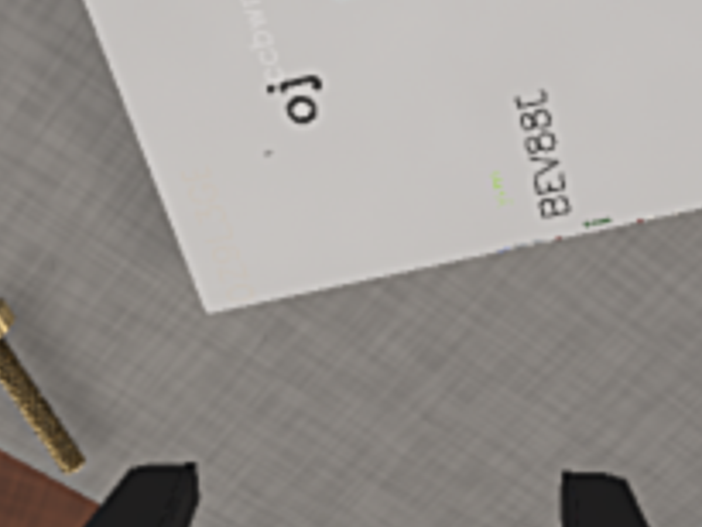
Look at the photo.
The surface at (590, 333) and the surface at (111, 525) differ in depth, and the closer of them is the surface at (111, 525).
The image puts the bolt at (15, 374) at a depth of 25.6 cm.
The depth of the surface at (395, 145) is 21.5 cm.
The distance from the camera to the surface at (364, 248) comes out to 22.6 cm.
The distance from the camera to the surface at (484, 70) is 20.6 cm.
